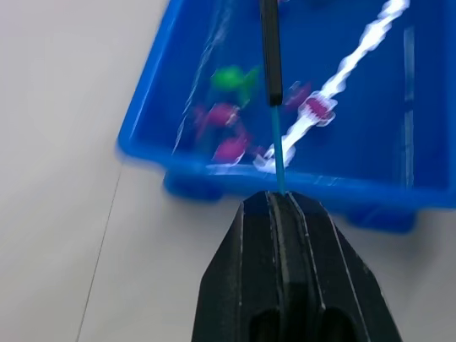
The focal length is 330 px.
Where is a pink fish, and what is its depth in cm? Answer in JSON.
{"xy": [222, 114], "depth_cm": 26.1}
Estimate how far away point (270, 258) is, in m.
0.063
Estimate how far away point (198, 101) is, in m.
0.271
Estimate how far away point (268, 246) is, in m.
0.065
